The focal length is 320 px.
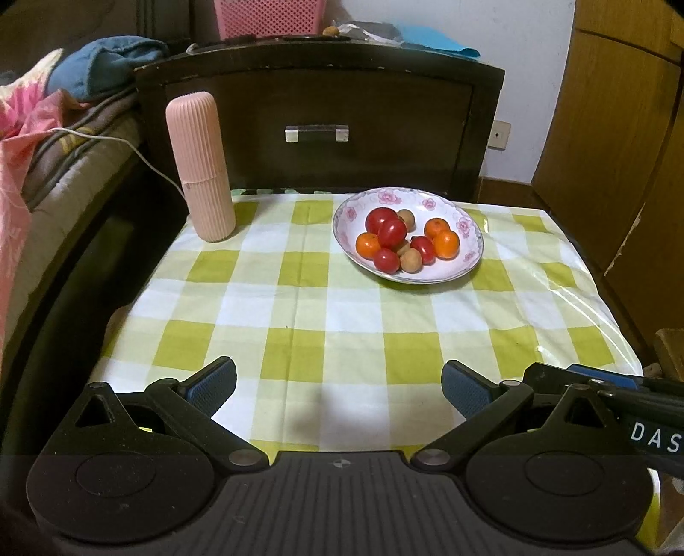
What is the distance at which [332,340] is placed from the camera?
30.4 cm

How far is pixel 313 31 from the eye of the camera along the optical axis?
19.05 inches

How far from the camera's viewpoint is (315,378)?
27.5 cm

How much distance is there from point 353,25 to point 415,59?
0.175 metres

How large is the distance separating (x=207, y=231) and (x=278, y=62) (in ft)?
0.816

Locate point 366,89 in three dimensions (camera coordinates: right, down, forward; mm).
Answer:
(37, -281, 387)

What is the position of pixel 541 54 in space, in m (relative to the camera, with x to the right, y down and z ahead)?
(0.588, -0.689, 0.604)

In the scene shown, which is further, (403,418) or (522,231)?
(522,231)

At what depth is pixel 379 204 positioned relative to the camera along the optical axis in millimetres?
431

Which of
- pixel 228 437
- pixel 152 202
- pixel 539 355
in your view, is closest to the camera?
pixel 228 437

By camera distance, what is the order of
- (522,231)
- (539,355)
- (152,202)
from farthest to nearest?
(152,202) > (522,231) > (539,355)

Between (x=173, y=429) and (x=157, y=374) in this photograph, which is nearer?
(x=173, y=429)

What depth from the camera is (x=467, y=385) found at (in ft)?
0.381

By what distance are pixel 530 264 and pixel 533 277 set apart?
21mm

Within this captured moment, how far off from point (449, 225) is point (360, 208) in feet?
0.403

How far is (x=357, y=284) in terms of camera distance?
0.354 metres

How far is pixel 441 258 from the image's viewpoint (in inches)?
14.64

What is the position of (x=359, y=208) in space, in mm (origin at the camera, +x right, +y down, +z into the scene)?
(25, -107, 416)

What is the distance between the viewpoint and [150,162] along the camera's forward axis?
43.3 centimetres

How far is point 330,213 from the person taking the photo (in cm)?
44.1

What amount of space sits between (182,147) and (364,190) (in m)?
0.301

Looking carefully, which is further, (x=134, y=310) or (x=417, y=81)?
(x=417, y=81)

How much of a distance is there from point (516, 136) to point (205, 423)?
1.081 m
